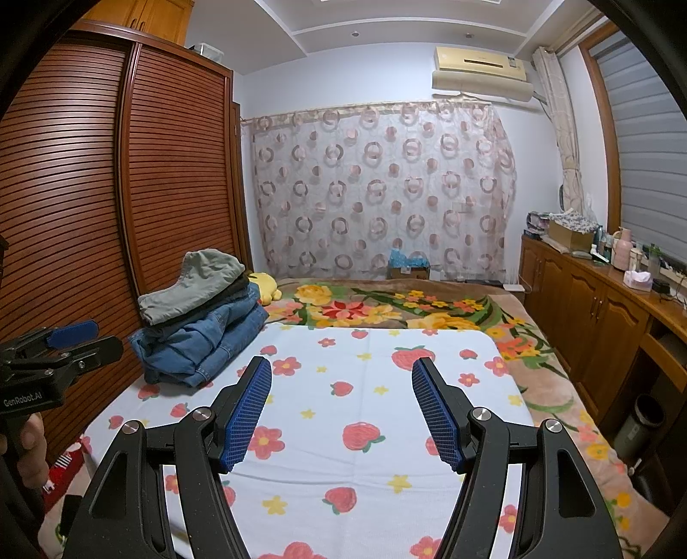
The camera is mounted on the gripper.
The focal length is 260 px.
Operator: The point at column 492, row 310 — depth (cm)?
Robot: 118.4
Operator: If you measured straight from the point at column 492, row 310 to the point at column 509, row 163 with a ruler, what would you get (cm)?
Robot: 134.2
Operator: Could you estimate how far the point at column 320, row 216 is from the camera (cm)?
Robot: 220.5
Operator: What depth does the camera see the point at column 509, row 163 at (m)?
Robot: 1.653
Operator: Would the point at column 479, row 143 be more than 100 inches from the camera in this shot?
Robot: no
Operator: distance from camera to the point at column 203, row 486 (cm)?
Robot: 4.6
